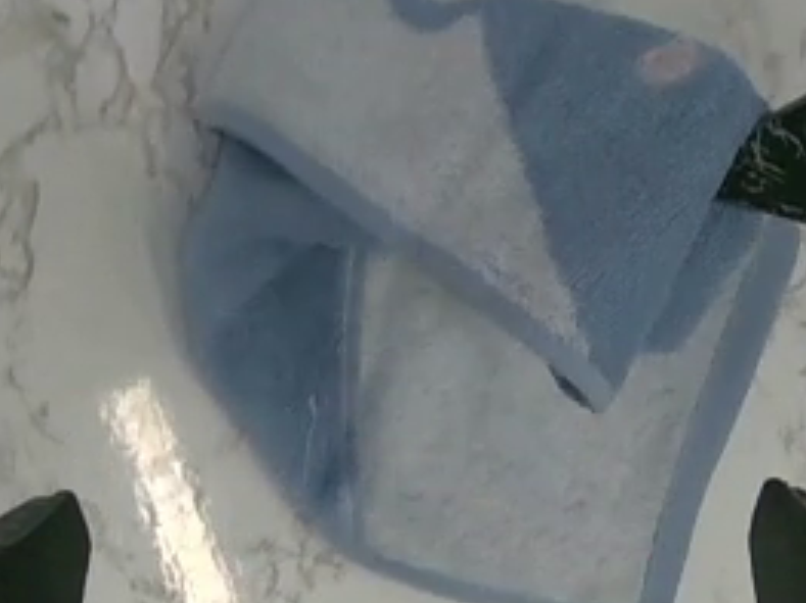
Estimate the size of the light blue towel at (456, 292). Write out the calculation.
Actual span ≈ 17.4 cm
Edges: (364, 558), (559, 0)
Span in pixels = √((559 - 364)² + (558 - 0)²) = 591 px
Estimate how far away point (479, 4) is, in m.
0.313
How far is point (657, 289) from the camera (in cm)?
29.0
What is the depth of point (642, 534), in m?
0.424
